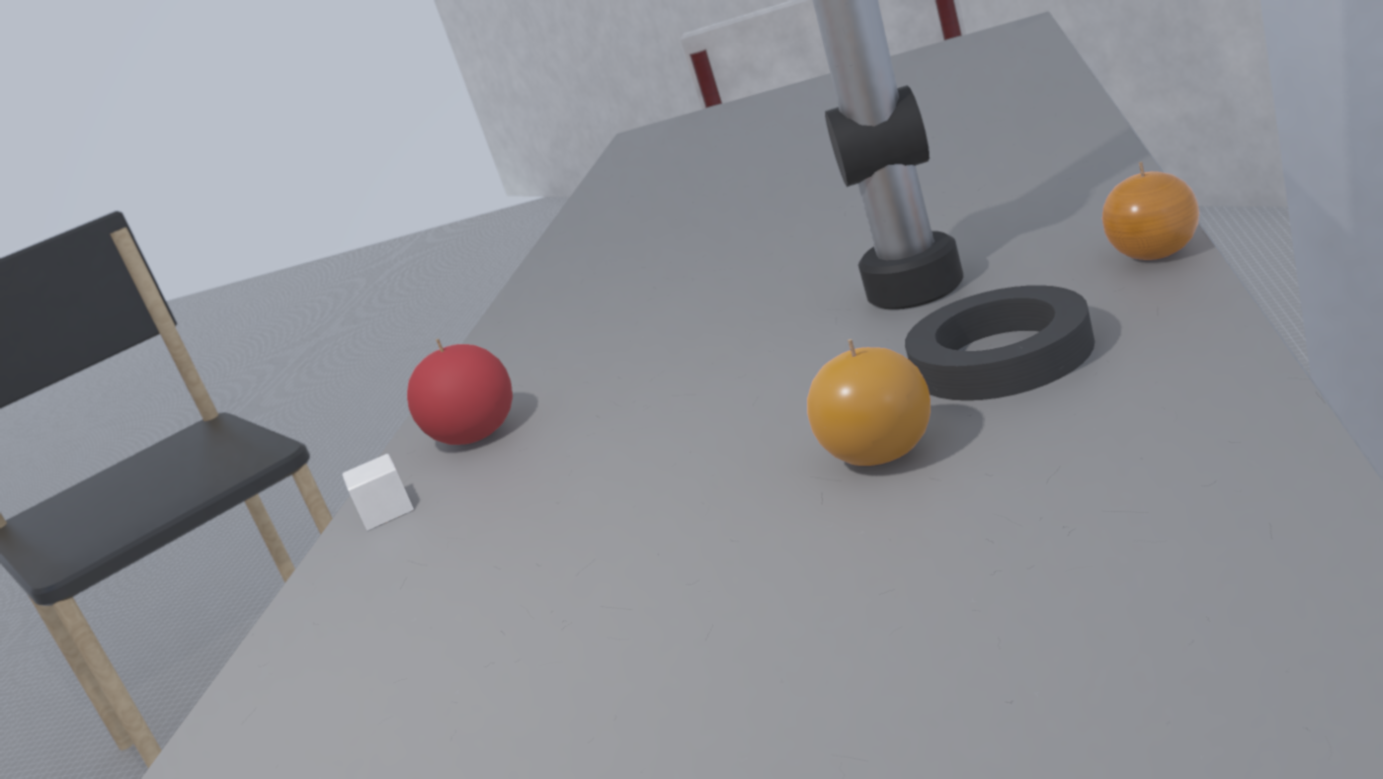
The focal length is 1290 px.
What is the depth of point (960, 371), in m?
0.78
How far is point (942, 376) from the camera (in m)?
0.79
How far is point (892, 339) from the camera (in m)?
0.91
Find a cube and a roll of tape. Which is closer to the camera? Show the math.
Cube: pixel (377, 491), depth ≈ 88.1 cm
Roll of tape: pixel (1008, 362), depth ≈ 76.9 cm
Compare the depths: 76.9 < 88.1
Answer: roll of tape
